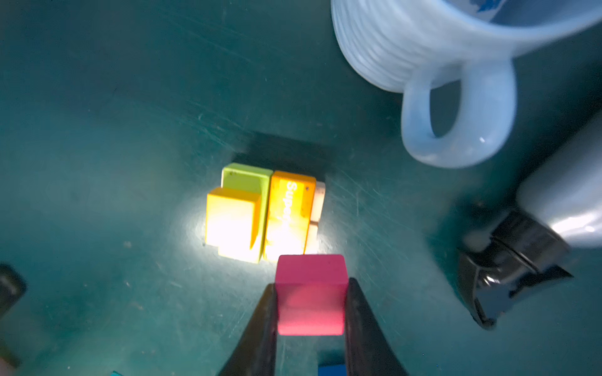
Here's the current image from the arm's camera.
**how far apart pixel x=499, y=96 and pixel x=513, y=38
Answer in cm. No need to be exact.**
2

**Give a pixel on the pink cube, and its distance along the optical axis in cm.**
x=311, y=302, 9 cm

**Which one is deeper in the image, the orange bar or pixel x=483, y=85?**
orange bar

